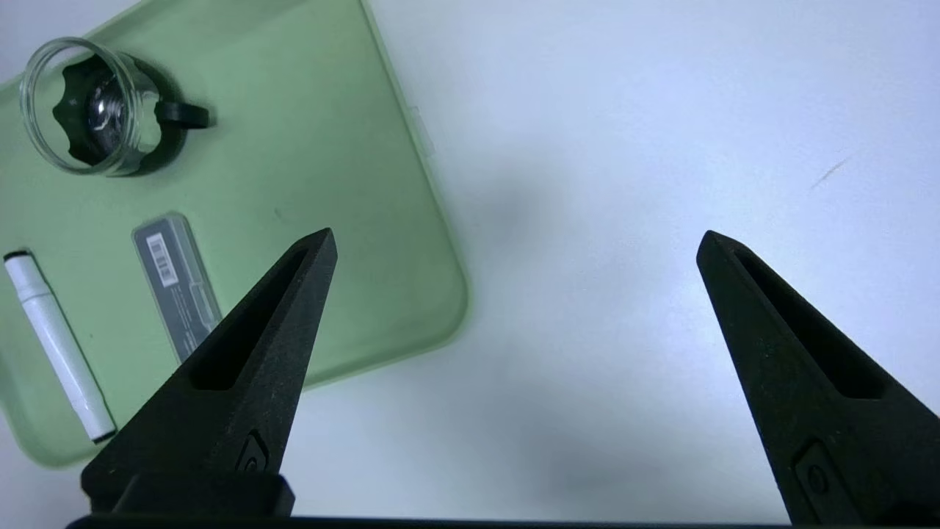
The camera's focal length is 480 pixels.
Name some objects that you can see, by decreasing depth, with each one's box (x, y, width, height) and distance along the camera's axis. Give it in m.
1. white marker: [4, 251, 111, 192]; 0.342 m
2. gray plastic case: [132, 212, 88, 150]; 0.313 m
3. glass cup: [20, 37, 189, 139]; 0.302 m
4. green tray: [0, 0, 468, 466]; 0.300 m

